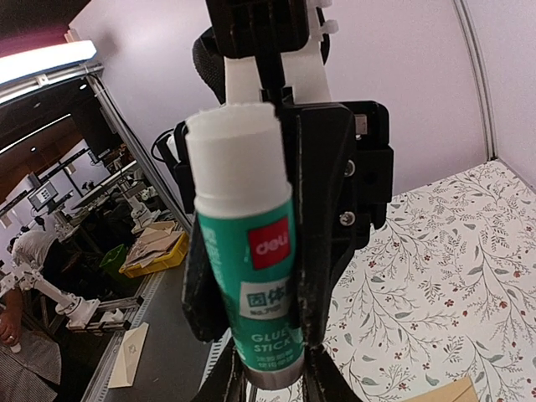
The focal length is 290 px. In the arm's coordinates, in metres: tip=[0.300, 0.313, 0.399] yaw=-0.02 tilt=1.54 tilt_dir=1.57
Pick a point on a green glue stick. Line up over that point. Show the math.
Green glue stick: pixel (233, 140)
Spot straight below the gripper: (272, 345)
Error right in the image ≈ 0.026 m (measured in the arm's xy plane; from this camera angle, the point appears left of the landing spot)
Error up in the image ≈ -0.013 m (measured in the arm's xy plane; from this camera angle, the point appears above the landing spot)
Image right, in the arm's axes = (cos(yaw), sin(yaw)) = (cos(-0.02), sin(-0.02)) = (1.000, -0.020)
Image up, in the arm's axes = (-sin(yaw), cos(yaw)) = (0.020, 1.000)
Move = error right × image right + error up × image up = 0.026 × (1.000, -0.020) + (-0.013) × (0.020, 1.000) = (0.026, -0.014) m
Target = tip + move = (0.300, 0.313) + (0.026, -0.014) = (0.326, 0.299) m
Length of the move = √(0.026² + (-0.014)²) = 0.030 m
Already lined up (within 0.02 m)? 0.030 ≥ 0.02, so no
